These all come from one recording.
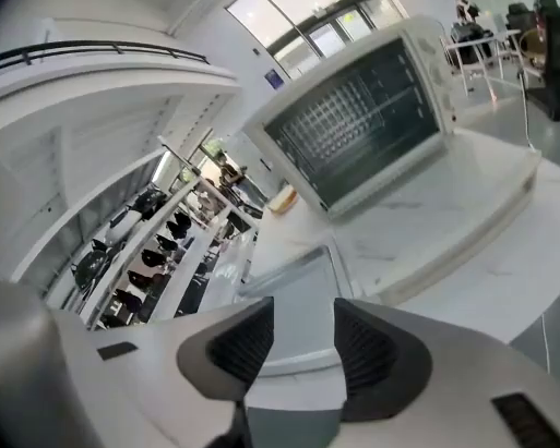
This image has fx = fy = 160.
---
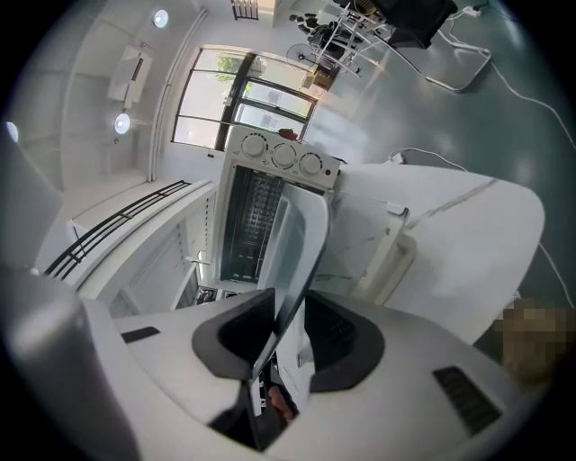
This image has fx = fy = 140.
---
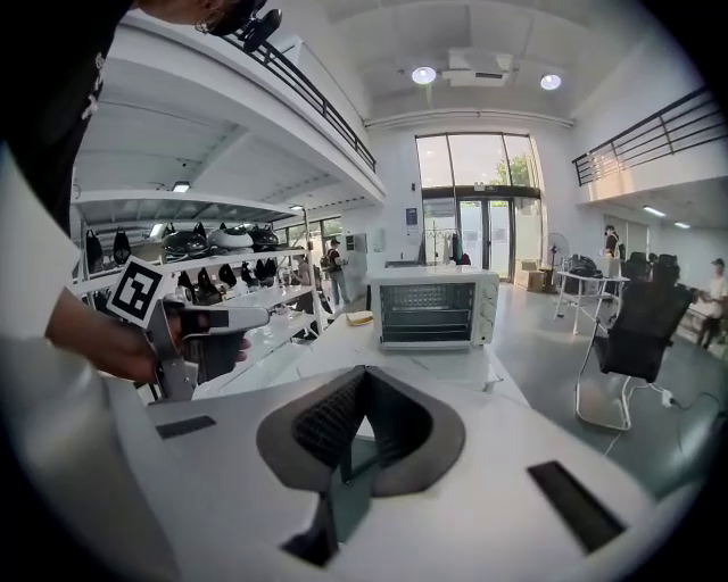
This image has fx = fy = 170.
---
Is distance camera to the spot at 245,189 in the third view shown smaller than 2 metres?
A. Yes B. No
B. No
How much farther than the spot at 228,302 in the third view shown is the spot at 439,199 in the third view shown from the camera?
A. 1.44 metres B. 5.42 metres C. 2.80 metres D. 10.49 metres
C. 2.80 metres
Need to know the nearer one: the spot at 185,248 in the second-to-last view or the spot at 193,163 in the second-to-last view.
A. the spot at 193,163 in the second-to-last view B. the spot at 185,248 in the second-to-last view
B. the spot at 185,248 in the second-to-last view
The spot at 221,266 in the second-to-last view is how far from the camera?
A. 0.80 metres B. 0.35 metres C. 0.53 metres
B. 0.35 metres
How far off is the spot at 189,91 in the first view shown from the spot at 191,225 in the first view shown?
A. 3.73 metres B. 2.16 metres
B. 2.16 metres
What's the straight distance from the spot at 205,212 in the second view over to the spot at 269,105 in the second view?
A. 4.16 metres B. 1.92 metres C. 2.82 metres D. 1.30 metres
A. 4.16 metres
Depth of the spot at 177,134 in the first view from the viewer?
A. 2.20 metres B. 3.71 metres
B. 3.71 metres
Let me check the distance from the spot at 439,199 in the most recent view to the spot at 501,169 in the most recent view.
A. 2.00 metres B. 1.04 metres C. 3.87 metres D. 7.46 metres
A. 2.00 metres
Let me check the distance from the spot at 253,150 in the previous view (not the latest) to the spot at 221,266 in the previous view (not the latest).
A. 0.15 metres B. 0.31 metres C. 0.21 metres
B. 0.31 metres
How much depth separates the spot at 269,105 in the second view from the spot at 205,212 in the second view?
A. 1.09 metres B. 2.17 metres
A. 1.09 metres
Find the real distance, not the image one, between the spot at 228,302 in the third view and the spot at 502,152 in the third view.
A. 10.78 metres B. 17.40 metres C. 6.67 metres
C. 6.67 metres
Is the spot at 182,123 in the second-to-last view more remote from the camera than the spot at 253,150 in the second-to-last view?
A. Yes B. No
A. Yes
